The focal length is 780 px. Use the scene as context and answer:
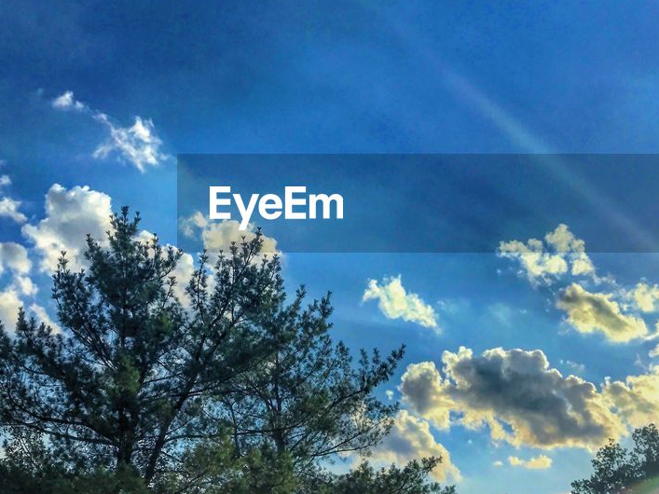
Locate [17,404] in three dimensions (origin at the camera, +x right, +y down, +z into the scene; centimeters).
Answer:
(-669, 339, 1712)

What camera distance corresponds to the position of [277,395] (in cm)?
2029

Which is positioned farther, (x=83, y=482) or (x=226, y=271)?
(x=226, y=271)

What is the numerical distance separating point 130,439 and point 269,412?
428 centimetres

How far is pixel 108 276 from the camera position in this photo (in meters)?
17.8

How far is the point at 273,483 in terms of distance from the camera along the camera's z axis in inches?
609

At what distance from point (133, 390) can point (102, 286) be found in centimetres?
296

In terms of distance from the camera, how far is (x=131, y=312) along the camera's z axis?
57.9 feet

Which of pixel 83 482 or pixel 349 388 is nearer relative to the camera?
pixel 83 482

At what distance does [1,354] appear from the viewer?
17274 mm

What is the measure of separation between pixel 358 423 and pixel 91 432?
646cm

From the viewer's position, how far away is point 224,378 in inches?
692

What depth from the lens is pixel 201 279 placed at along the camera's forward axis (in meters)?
17.8

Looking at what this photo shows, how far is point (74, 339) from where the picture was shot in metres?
17.6

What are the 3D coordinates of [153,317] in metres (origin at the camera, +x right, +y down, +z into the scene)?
(-3.87, 1.55, 17.35)

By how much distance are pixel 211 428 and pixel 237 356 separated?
1.72m

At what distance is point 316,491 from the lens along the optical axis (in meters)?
17.2

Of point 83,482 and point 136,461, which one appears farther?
point 136,461

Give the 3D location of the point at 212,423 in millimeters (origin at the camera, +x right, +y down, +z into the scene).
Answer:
(-2633, 3975, 17807)

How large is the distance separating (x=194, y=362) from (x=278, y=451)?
3131 millimetres

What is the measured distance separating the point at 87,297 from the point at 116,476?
14.9 ft
